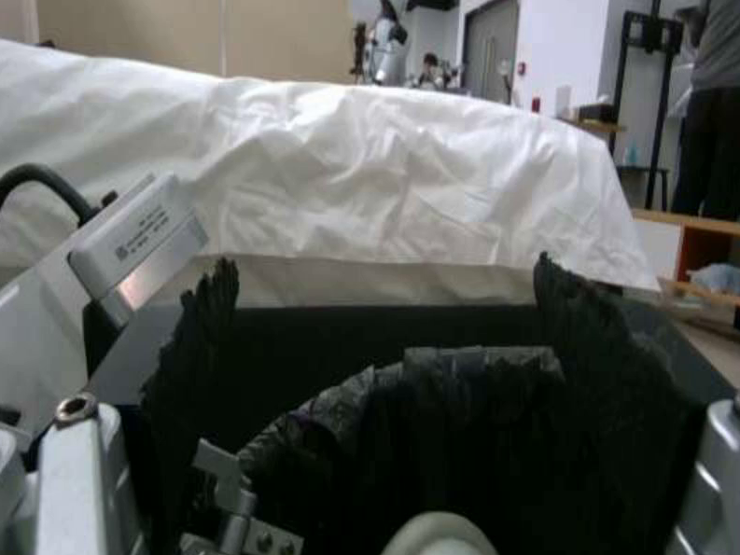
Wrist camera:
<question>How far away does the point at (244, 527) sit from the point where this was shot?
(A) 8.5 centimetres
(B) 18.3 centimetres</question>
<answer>B</answer>
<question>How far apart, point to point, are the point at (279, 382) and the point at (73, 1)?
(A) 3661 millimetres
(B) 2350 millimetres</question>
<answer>A</answer>
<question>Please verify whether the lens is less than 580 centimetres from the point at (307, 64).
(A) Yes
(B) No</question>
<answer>A</answer>
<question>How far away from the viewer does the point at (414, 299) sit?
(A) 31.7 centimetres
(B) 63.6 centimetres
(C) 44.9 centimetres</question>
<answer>B</answer>
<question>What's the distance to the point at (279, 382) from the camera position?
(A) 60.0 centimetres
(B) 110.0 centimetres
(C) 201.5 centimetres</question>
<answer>A</answer>
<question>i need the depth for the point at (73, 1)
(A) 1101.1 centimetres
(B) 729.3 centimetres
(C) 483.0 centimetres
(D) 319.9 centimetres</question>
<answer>D</answer>
